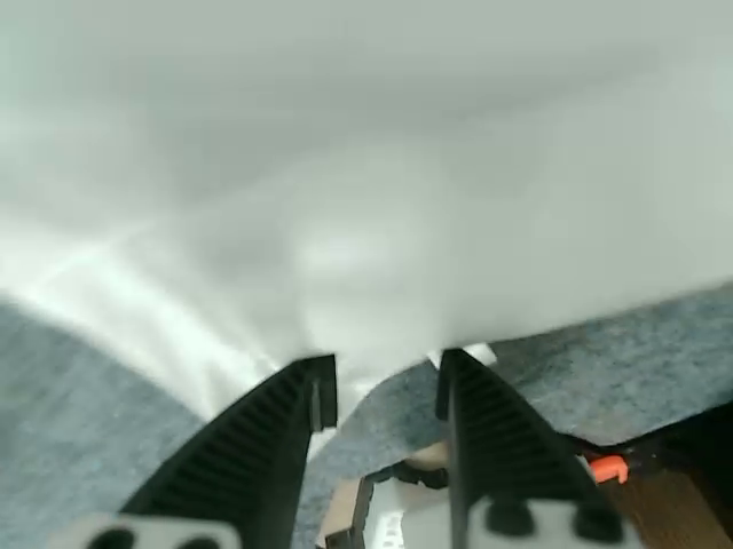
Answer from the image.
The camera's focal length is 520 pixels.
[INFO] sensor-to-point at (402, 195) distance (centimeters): 11.9
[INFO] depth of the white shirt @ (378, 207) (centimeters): 11.9
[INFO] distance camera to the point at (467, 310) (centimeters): 14.8
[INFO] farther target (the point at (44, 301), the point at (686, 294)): point at (686, 294)
